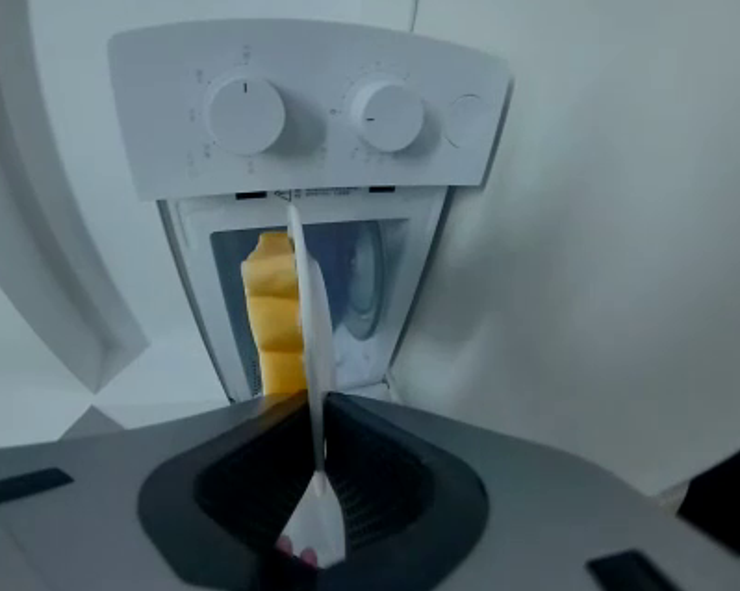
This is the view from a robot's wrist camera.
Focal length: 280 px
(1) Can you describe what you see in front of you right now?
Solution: I'm looking at a white appliance with a control panel and a dark, reflective glassy area below it. My gripper is closed on a thin white object, and something yellow is visible just beside it. A plain pale surface fills the right side of the view.
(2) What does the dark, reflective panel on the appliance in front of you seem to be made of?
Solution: Glass or shiny plastic
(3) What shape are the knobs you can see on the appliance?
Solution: Round
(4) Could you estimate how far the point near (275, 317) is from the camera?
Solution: 10.3 cm or so.
